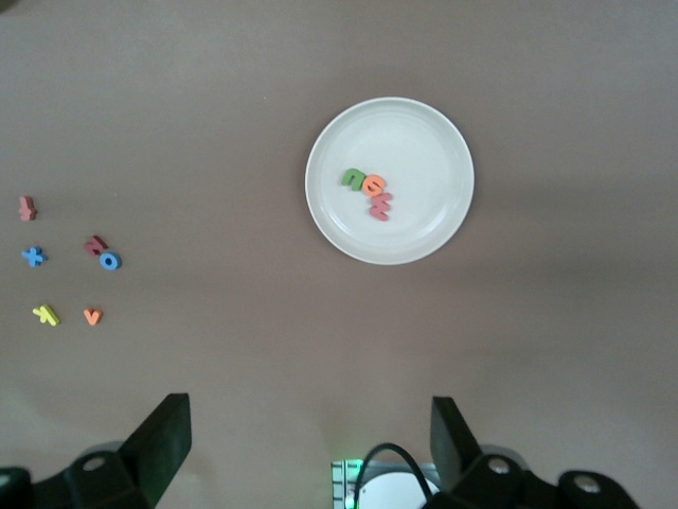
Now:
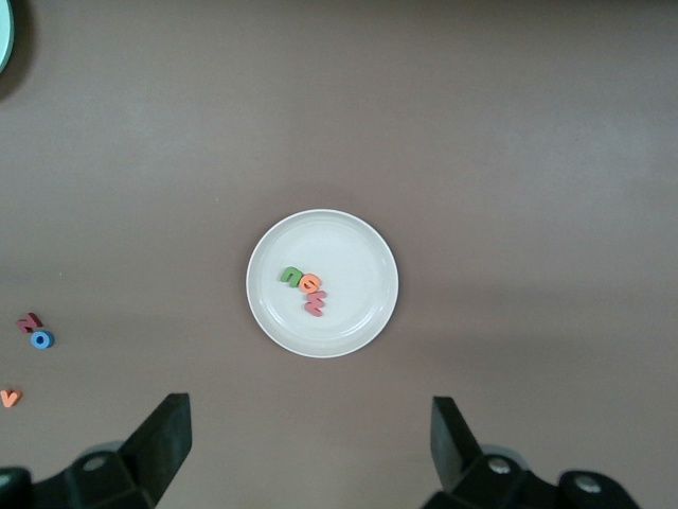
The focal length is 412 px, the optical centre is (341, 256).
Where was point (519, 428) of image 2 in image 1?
[606, 329]
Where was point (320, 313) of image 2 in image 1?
[386, 217]
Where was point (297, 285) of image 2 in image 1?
[360, 188]
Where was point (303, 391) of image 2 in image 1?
[372, 299]
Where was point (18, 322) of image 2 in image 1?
[86, 245]
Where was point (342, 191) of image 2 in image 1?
[406, 73]
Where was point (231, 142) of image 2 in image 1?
[273, 25]
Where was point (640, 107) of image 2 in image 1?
out of view
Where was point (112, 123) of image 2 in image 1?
[139, 17]
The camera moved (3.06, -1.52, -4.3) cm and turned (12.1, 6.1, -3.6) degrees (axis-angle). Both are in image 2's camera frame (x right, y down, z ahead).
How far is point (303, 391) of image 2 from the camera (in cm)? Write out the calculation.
In image 1: (372, 299)
Lens distortion: small
Corrected for the turn = (372, 299) rotated by (-12.1, -6.1, 3.6) degrees = (323, 391)
Disparity in x = 323 − 303 = 20 px
Pixels from centre = 323 − 341 = -18 px
Depth = (focal length × move right − pixels from centre × move ahead) / disparity = (412 × 3.06 − (-18) × (-4.3)) / 20 = (1260.72 − 77.4) / 20 = 1183.32 / 20 = 59.2 cm
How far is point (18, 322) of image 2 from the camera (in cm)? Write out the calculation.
In image 1: (86, 245)
Lens distortion: small
Corrected for the turn = (86, 245) rotated by (-12.1, -6.1, 3.6) degrees = (15, 316)
Disparity in y = 316 − 322 = -6 px, too small to triangulate
Depth ≈ 55.9 cm
